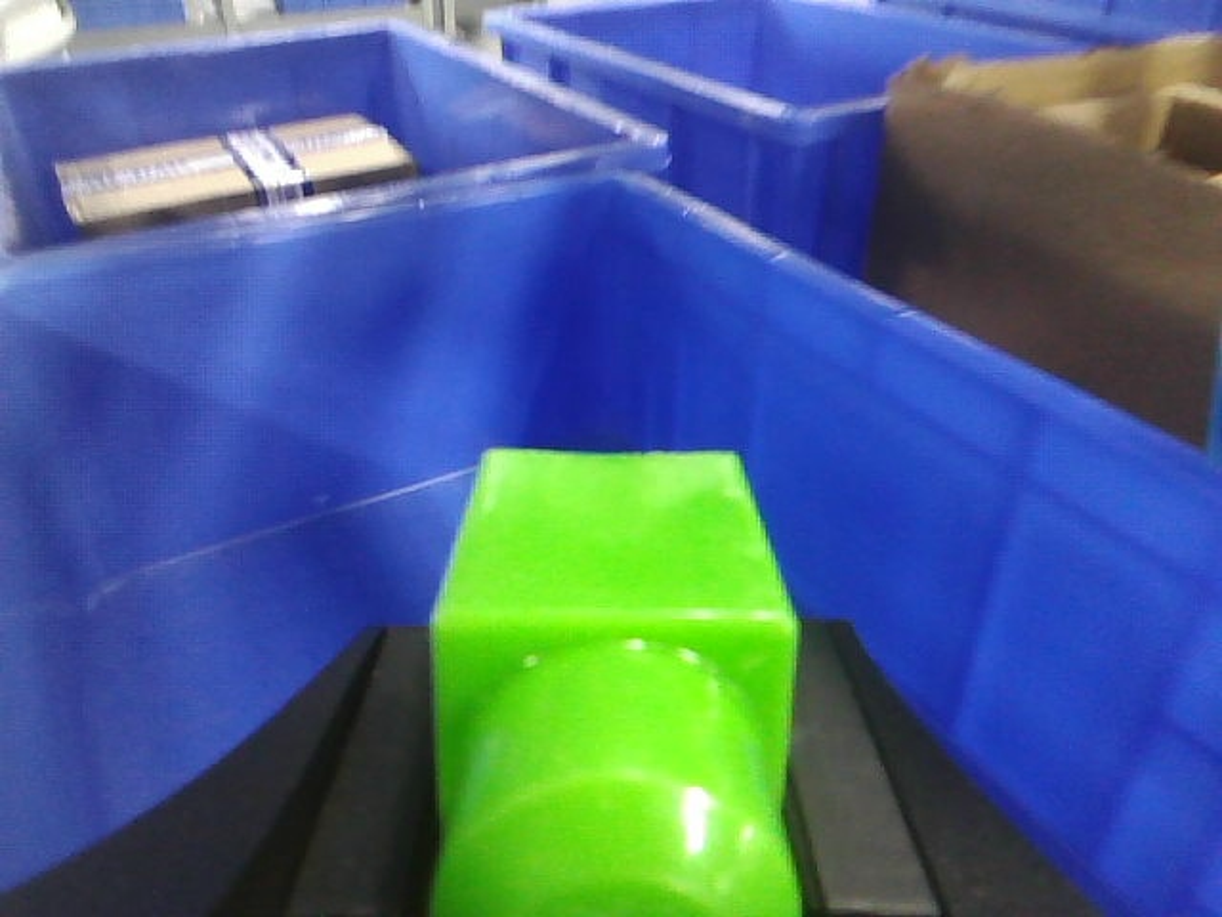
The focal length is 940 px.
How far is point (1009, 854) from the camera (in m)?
0.072
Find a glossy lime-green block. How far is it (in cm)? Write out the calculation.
Pixel: (611, 575)
Edge pixels: (434, 682), (793, 682)
Span in the image = 793 - 434 = 359 px
Real span ~ 3.3 cm
Depth = focal length * real span / span in the image = 940 * 3.3 / 359 = 8.6 cm
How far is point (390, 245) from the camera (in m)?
0.456
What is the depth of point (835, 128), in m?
0.568
